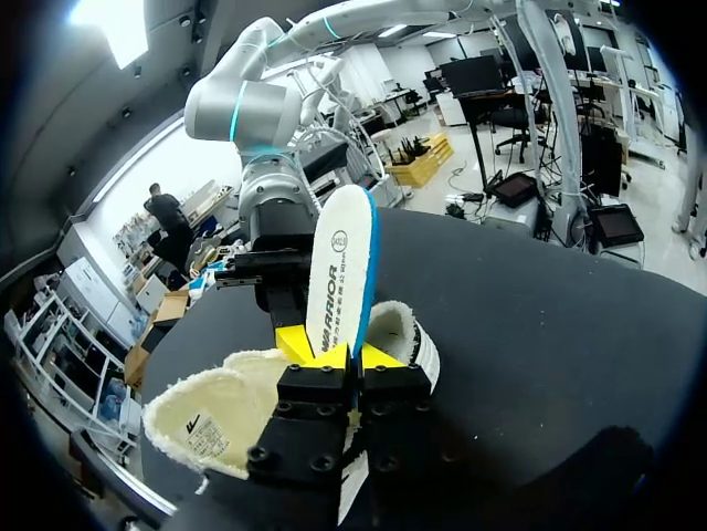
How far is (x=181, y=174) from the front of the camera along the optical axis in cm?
328.3

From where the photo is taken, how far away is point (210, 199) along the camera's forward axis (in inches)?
143.14

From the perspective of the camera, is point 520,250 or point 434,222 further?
point 434,222

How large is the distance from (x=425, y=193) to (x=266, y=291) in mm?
2061

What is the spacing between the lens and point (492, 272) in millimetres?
201

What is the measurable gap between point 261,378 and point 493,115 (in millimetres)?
2533

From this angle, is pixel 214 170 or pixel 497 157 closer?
pixel 497 157

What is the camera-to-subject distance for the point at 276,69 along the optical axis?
358.6 centimetres

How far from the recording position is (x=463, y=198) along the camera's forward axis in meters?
1.66

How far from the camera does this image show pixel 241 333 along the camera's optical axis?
30.5cm

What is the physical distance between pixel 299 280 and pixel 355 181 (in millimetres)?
1784

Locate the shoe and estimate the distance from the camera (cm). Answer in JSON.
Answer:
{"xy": [215, 416], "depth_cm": 9.6}

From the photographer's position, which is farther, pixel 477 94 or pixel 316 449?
pixel 477 94

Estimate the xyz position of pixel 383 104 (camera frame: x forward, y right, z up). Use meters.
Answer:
(5.160, 0.740, 4.098)

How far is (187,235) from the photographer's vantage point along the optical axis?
260.9cm

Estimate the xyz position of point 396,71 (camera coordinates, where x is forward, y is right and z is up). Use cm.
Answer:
(494.3, 113.5, 532.3)

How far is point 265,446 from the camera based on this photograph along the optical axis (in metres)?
0.05

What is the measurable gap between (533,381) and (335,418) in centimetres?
14.5

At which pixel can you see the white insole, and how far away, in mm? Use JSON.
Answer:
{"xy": [339, 266], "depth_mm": 113}
